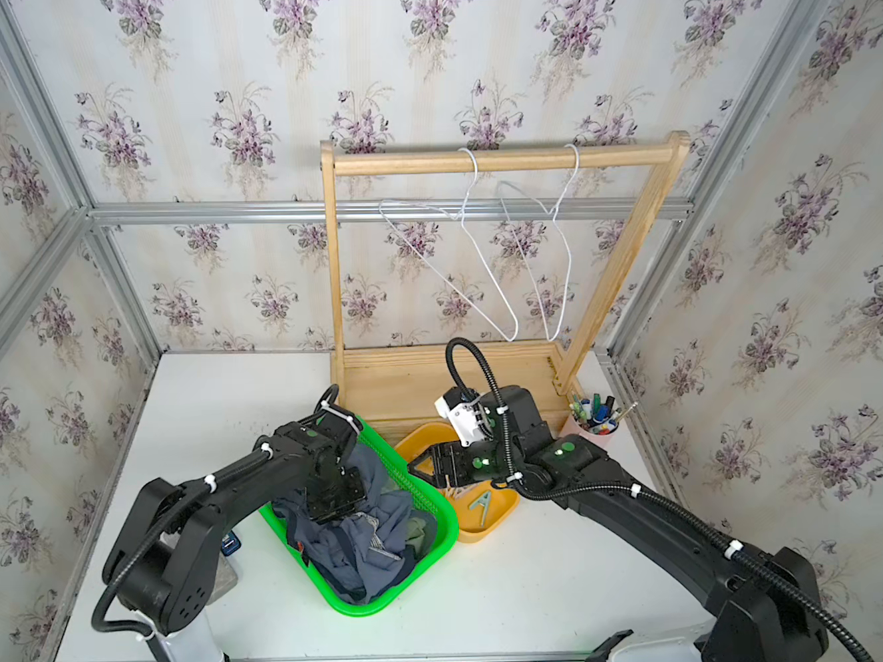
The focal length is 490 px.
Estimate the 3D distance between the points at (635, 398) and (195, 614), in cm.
111.5
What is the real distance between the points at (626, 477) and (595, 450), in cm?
5.0
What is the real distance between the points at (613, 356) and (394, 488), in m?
0.735
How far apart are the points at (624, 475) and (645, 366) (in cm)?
77.6
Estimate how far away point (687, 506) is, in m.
1.022
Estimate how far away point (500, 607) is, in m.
0.847
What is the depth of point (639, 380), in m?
1.209
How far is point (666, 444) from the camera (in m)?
1.110
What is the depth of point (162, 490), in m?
0.486
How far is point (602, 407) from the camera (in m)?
0.966
